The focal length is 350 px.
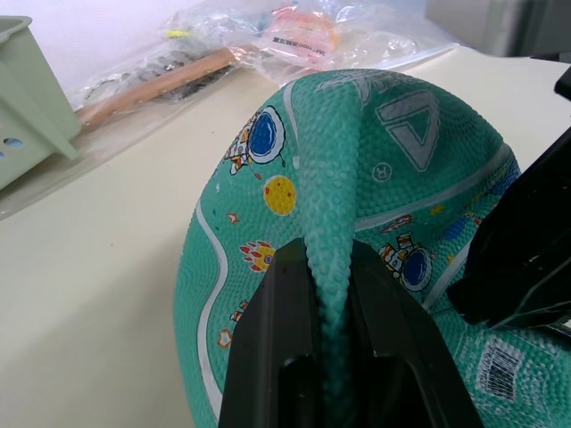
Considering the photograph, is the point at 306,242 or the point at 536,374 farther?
the point at 536,374

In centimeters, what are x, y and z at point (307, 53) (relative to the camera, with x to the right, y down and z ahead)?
(3.0, -21.5, 47.6)

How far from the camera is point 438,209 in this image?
11.7cm

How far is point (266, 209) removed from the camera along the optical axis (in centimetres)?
11.4

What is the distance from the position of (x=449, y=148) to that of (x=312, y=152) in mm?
57

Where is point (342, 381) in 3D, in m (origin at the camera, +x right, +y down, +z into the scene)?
(0.010, 0.031, 0.064)

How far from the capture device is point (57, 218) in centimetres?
30.3

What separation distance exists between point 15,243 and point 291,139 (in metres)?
0.289

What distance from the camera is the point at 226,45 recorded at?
0.471 meters

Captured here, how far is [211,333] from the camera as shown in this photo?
117 mm

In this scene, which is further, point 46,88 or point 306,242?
point 46,88

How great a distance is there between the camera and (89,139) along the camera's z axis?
382mm

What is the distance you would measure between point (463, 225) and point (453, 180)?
0.071ft

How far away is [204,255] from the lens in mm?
132

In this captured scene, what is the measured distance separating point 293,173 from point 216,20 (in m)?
0.540

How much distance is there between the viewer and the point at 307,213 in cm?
7.7

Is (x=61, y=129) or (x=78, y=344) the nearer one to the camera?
(x=78, y=344)

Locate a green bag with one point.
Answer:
[293,160]
